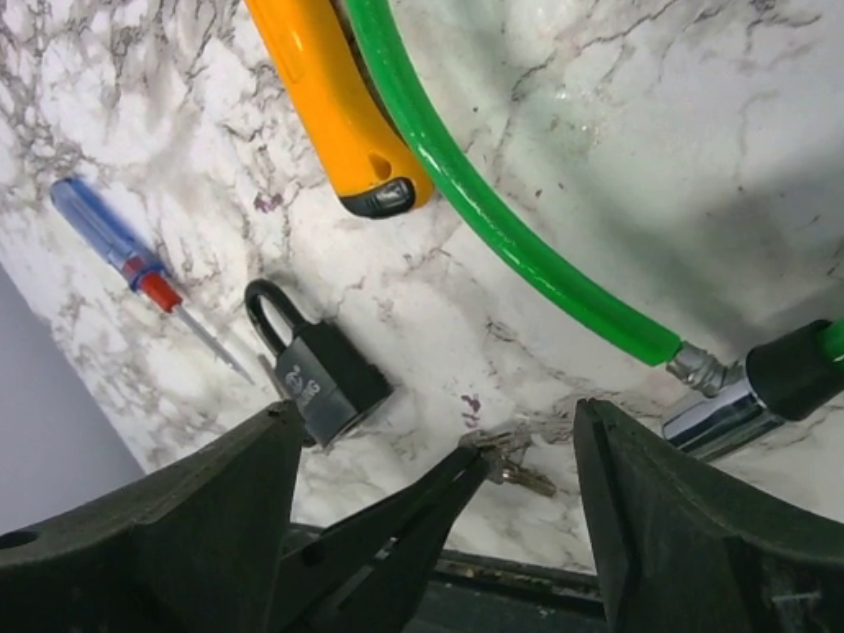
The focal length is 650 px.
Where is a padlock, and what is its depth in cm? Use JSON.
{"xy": [331, 382], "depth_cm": 29.5}
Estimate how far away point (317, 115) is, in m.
0.212
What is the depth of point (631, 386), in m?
0.217
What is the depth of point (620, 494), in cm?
10.7
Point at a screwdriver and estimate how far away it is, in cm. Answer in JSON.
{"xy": [76, 202], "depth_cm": 40.6}
